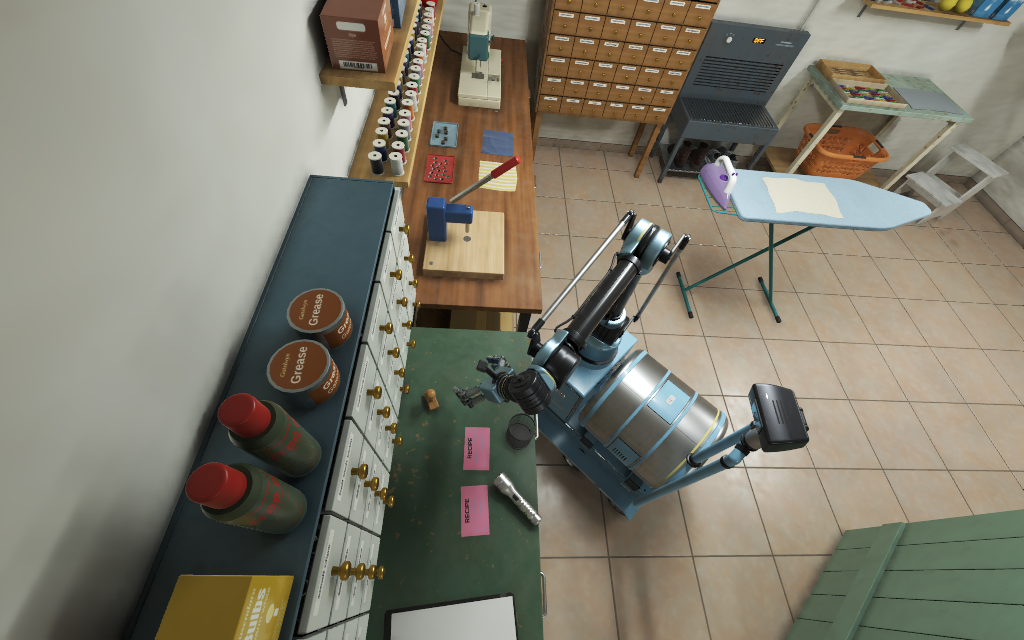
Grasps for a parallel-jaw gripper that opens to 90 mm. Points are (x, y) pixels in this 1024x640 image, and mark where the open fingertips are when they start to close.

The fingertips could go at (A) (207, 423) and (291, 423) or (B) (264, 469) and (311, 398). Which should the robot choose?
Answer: A

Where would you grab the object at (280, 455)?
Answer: [[217, 437], [283, 402]]

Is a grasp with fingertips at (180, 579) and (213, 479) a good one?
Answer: No

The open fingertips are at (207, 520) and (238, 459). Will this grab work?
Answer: Yes

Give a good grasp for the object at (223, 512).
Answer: [[206, 521], [247, 460]]

